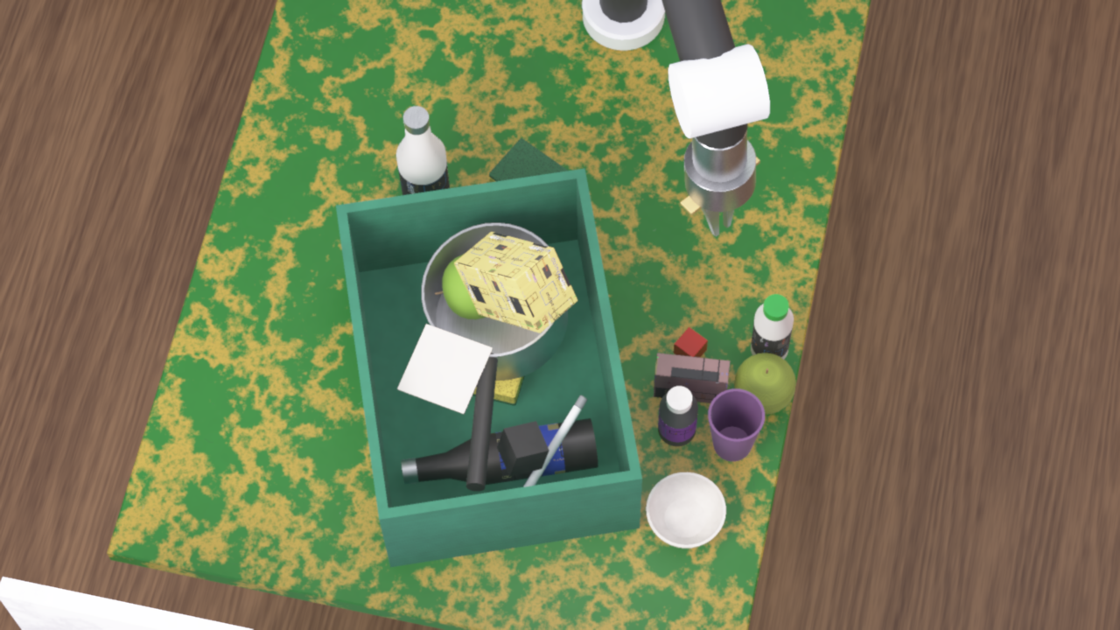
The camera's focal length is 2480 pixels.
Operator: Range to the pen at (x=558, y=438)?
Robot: around 2.93 metres
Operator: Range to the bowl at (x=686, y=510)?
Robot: around 2.96 metres
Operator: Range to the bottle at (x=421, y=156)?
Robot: around 2.97 metres
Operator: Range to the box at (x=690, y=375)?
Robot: around 2.96 metres
